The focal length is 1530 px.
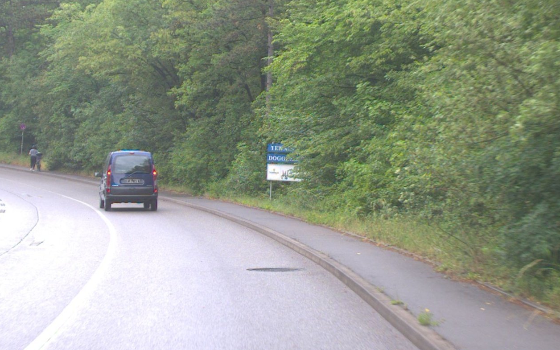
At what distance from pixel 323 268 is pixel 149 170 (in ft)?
79.2

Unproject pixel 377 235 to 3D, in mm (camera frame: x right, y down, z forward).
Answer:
(1816, 1114, 28598)

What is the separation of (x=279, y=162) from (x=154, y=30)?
43.3 ft

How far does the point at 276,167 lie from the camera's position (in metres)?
51.1

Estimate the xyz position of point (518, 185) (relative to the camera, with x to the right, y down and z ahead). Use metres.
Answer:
(2.54, 0.11, 16.34)

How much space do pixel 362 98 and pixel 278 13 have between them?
16552 mm

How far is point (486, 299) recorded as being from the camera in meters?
16.0

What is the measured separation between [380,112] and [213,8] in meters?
22.5

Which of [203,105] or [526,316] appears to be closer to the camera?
[526,316]

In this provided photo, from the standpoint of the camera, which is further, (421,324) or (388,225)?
(388,225)

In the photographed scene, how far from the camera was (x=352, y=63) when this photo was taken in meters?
36.7

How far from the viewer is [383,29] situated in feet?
119

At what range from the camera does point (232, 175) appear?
2193 inches

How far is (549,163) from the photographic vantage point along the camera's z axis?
15196 millimetres

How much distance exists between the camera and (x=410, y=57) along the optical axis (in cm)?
3472

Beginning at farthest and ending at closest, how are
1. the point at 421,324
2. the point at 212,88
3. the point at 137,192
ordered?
the point at 212,88
the point at 137,192
the point at 421,324

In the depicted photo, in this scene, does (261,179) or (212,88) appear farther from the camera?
(212,88)

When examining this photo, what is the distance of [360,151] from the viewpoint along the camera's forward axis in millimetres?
35177

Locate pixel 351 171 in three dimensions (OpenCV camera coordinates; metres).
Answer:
(1.84, -0.08, 39.48)

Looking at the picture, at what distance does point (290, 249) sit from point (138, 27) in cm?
3822

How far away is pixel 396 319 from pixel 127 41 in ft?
161

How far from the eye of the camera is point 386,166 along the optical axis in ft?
106

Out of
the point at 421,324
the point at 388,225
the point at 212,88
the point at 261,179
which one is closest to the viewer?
the point at 421,324
